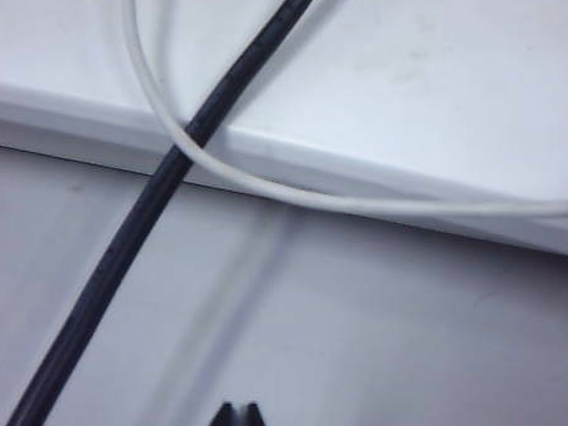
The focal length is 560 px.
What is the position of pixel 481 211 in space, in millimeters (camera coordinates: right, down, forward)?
(46, 0, 132)

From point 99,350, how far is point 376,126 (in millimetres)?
96

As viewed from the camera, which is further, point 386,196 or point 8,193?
point 8,193

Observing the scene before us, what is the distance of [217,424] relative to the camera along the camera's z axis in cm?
8.8

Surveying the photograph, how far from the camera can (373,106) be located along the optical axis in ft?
0.484

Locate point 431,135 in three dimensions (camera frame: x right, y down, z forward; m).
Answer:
(0.037, -0.020, 0.142)

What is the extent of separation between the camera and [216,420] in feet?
0.292

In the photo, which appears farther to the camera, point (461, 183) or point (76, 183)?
point (76, 183)

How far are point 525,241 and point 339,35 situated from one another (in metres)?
0.077

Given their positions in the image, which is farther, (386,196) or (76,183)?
(76,183)

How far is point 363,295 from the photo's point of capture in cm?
16.3

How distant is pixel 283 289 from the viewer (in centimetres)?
16.6

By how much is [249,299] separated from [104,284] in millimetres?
52

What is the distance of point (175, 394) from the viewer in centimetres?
15.1

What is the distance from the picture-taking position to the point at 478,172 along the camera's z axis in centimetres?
13.5

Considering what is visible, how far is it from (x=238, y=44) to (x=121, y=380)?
0.324ft

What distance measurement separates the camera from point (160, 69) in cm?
15.9

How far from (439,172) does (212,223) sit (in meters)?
0.075

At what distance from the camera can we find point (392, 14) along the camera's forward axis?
0.552ft

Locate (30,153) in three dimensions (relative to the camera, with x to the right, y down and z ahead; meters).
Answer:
(-0.086, -0.020, 0.194)

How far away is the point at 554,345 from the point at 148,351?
0.358 feet
